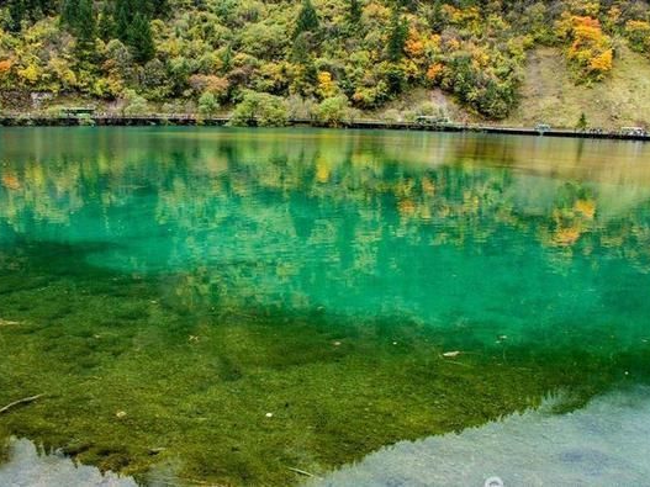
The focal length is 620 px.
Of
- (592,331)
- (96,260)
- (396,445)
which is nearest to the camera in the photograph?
(396,445)

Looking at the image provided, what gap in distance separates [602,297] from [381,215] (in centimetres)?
947

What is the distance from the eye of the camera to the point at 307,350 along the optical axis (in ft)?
31.5

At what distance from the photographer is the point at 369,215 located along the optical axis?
71.4 ft

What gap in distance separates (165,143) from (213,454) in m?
46.4

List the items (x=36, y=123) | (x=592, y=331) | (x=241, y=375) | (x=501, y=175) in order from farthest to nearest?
1. (x=36, y=123)
2. (x=501, y=175)
3. (x=592, y=331)
4. (x=241, y=375)

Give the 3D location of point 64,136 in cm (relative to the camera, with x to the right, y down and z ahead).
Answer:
(-2388, -985, 5613)

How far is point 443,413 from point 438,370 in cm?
135

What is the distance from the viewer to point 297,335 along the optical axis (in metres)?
10.2

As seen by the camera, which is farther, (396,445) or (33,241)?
(33,241)

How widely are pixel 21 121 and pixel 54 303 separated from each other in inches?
2770

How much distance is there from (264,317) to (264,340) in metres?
1.19

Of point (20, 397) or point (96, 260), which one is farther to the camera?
point (96, 260)

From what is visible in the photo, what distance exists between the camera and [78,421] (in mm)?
7091

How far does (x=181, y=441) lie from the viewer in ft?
22.2

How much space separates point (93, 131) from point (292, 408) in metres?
64.5

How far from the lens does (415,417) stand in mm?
7624

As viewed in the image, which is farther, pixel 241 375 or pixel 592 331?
pixel 592 331

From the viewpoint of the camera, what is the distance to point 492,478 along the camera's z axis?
6467 mm

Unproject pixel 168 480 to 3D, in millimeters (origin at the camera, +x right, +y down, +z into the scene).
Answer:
(-1555, 2350, 6103)

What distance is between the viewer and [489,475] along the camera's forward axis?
6.56 metres

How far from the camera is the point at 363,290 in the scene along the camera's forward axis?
1298 cm

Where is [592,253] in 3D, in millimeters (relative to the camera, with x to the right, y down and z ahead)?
(7541, 278, 17711)
